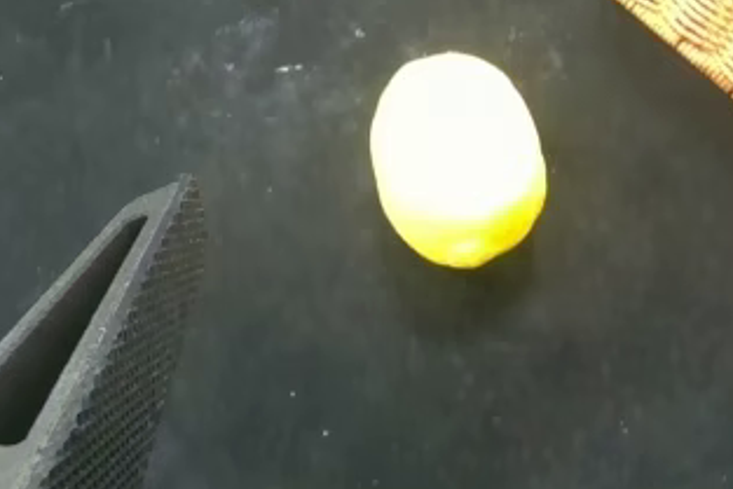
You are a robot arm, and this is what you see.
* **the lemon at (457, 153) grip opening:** 5.8 cm
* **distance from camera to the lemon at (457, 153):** 26.2 cm
